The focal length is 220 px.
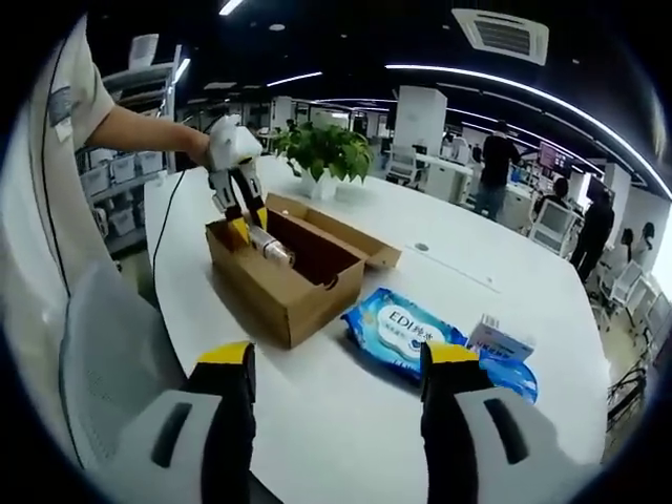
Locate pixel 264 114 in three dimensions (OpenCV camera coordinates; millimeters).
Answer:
(-2207, -4049, 5589)

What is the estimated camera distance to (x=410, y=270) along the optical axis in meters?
0.485

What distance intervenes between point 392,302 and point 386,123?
244.70 inches

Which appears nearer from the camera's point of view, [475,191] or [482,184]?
[482,184]

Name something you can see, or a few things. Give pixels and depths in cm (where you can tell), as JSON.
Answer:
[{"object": "white tabletop", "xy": [347, 410], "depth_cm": 21.7}, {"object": "blue wipes pack", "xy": [404, 331], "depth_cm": 28.9}, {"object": "box", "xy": [284, 300]}, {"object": "bottle", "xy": [271, 247], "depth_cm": 32.5}, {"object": "potted plant", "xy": [328, 158], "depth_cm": 72.2}, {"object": "small white-and-blue carton", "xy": [503, 341], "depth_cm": 24.7}]

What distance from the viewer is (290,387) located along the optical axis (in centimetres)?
23.7

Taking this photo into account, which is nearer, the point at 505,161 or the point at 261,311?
the point at 261,311

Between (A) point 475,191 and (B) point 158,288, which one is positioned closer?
(B) point 158,288

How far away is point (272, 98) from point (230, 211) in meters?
7.018

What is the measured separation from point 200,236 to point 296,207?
11.29 inches

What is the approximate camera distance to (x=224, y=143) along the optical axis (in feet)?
0.832

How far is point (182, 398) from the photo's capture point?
0.049 meters

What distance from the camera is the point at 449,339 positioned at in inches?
10.86

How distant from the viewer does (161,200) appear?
2.567ft

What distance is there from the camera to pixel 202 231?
0.558m

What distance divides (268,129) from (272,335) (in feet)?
22.331

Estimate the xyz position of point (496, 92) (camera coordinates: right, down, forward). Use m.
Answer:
(3.505, -3.417, 2.972)

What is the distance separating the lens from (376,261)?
36.9 centimetres
